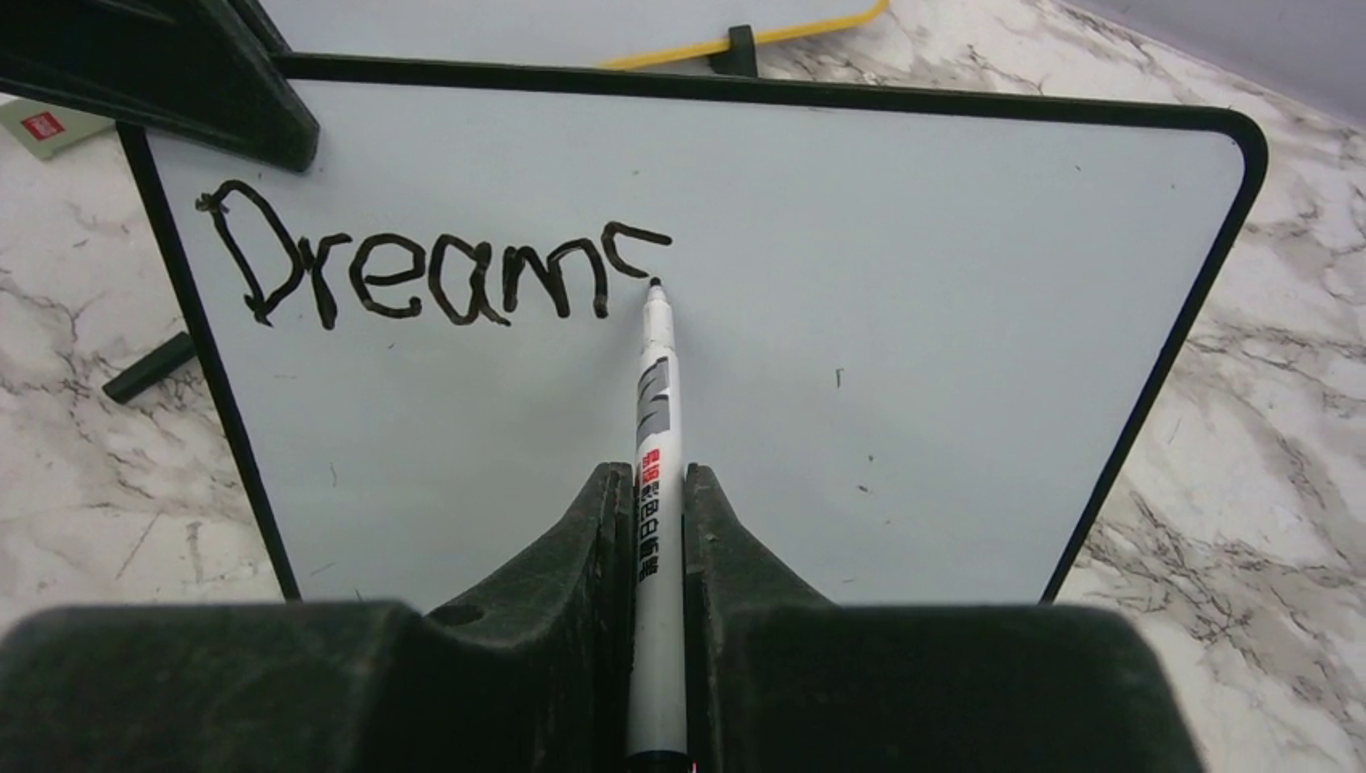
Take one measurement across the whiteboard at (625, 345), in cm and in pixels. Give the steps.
Actual span ≈ 29.2 cm
Opposite edges: (191, 325), (1164, 371)
Span in the image = √((1164 - 191)² + (371 - 325)²) = 974 px
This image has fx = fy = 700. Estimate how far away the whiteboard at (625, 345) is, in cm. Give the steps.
Distance from the camera = focal length · actual span / span in the image = 700 · 29.2 / 974 = 21.0 cm
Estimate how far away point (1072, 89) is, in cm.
46.1
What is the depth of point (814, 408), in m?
0.219
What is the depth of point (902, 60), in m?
0.451
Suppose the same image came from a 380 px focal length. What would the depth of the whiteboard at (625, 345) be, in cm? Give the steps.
Distance from the camera = focal length · actual span / span in the image = 380 · 29.2 / 974 = 11.4 cm
